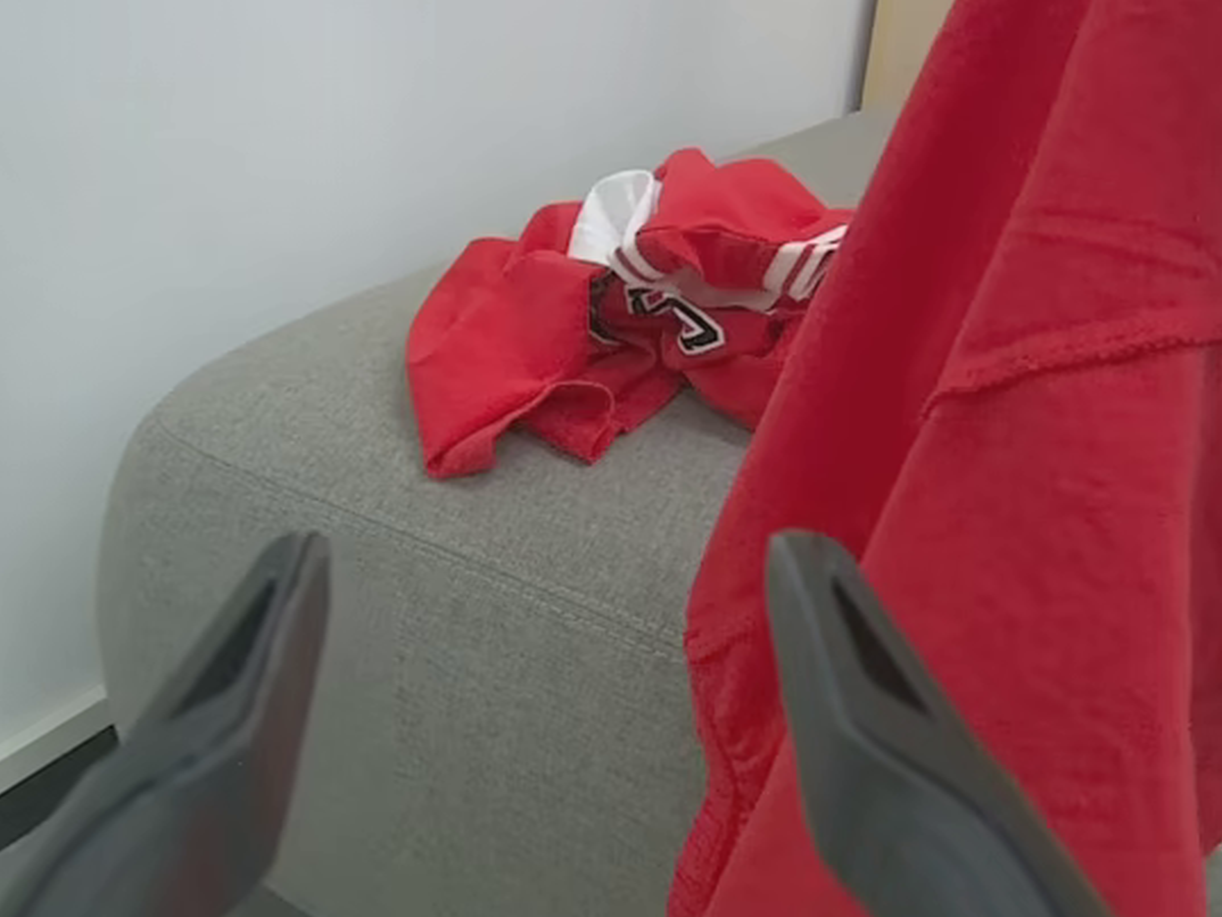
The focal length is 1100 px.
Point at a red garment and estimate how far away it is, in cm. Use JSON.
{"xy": [654, 281], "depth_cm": 43.5}
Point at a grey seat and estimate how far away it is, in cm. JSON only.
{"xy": [501, 752], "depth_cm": 42.3}
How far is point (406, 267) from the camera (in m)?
0.85
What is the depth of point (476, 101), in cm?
86.1
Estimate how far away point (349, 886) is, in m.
0.50
